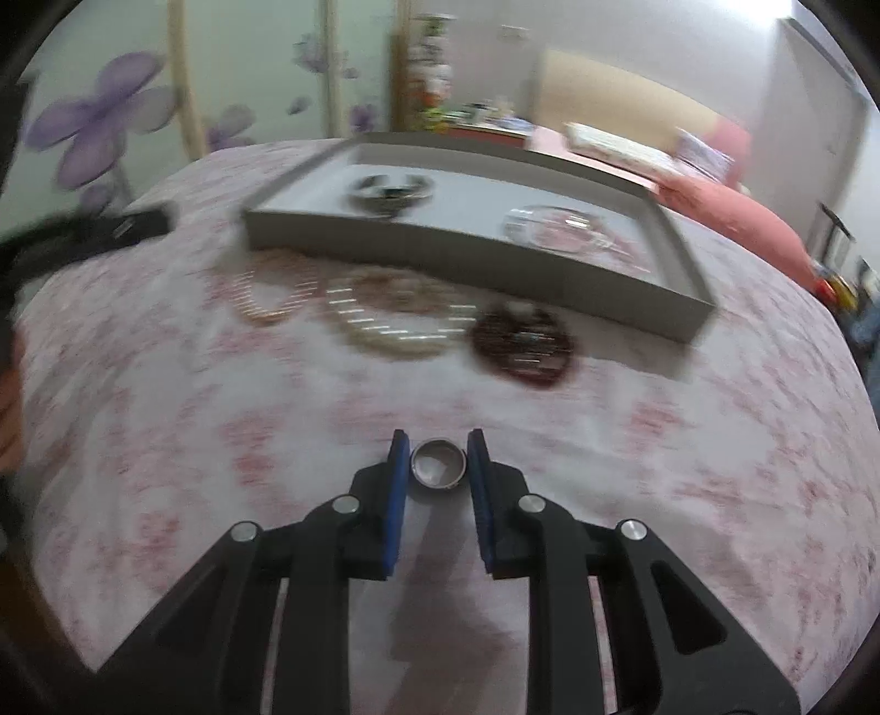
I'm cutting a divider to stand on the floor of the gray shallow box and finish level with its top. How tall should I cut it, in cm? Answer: 3.2
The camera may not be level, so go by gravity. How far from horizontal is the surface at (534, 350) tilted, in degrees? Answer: 17
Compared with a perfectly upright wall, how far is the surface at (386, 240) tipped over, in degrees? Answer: 4
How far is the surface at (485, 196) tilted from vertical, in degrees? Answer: 89
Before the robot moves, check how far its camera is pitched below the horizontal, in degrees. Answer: 51
